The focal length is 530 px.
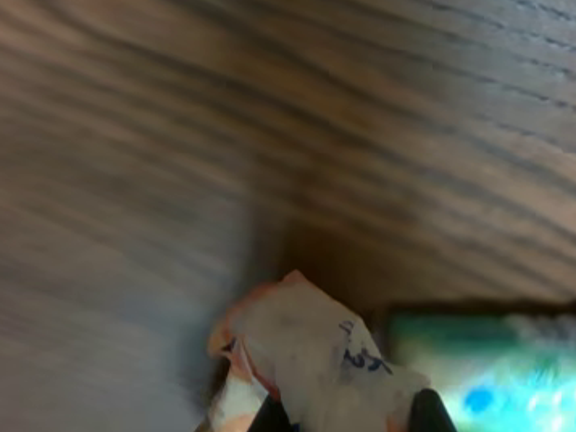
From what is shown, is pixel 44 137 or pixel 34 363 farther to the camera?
pixel 34 363

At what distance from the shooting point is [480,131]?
0.364 feet

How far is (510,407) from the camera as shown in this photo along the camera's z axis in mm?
117

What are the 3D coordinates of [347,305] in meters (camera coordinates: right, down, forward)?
(0.015, 0.022, 0.128)

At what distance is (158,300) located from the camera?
0.135 m

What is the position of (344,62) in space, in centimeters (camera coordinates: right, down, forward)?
(1.2, -3.2, 11.0)

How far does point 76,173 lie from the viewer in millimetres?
126

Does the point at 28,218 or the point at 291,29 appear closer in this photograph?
the point at 291,29

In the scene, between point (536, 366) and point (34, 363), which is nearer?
point (536, 366)

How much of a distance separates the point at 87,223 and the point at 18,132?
0.025 metres

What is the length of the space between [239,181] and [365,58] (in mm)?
39

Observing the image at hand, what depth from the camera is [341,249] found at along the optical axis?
0.406 ft

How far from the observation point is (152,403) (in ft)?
0.480

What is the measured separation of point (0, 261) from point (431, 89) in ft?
0.368

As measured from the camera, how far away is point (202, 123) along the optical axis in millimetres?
118

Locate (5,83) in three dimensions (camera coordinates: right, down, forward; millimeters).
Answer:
(-61, -29, 121)

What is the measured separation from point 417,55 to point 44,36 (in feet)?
0.258

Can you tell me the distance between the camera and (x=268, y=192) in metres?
0.122

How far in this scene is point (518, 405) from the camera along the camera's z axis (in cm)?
11.7

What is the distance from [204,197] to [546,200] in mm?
78

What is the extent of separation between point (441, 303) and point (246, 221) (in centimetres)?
5.1
